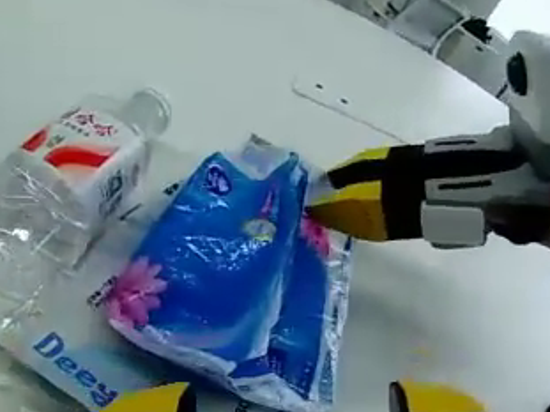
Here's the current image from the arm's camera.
Q: Planning a pinch grasp: is the blue tissue pack near (x=234, y=287) narrower than the 200 mm finger gap?
A: yes
